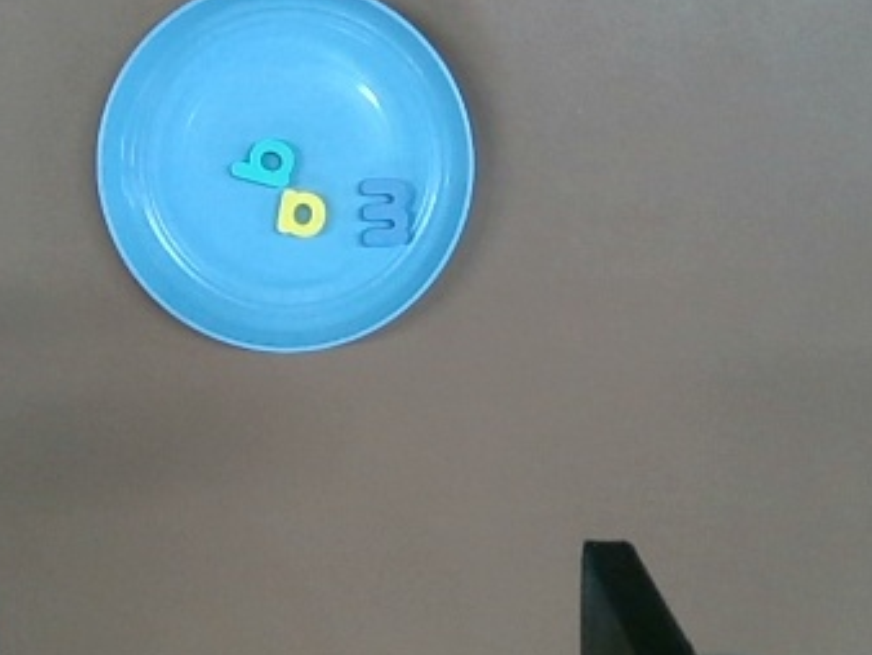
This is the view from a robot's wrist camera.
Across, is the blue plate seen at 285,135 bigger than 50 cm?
no

